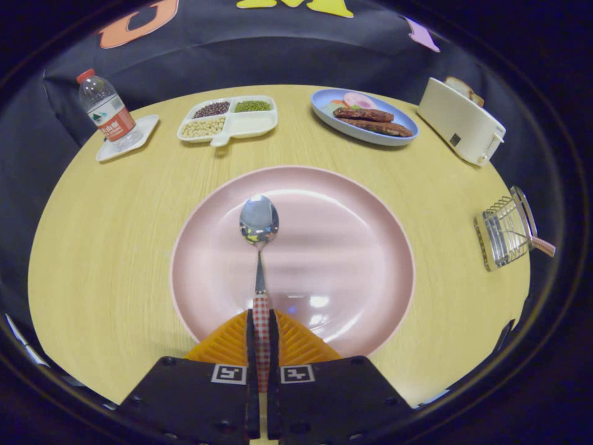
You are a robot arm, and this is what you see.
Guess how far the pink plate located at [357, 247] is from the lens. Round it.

17cm.

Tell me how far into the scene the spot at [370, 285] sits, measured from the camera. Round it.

16cm.

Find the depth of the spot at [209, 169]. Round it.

22cm.

